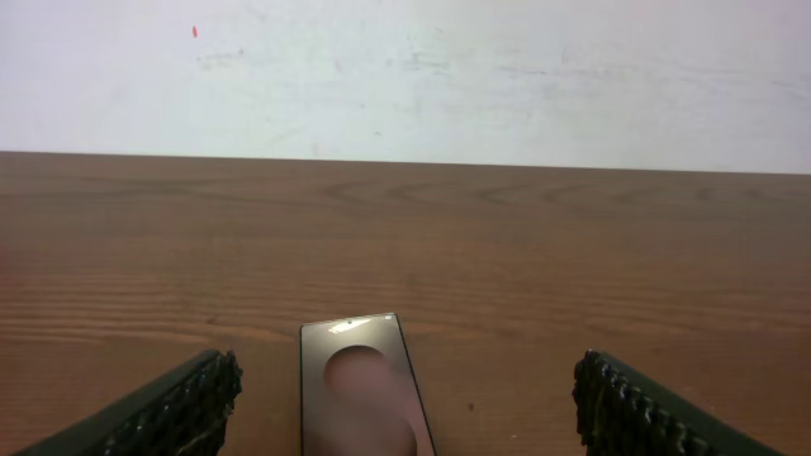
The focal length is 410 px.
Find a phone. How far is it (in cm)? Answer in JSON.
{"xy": [364, 419], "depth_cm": 25.5}
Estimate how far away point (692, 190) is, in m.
0.608
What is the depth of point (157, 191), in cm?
49.3
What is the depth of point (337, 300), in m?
0.353
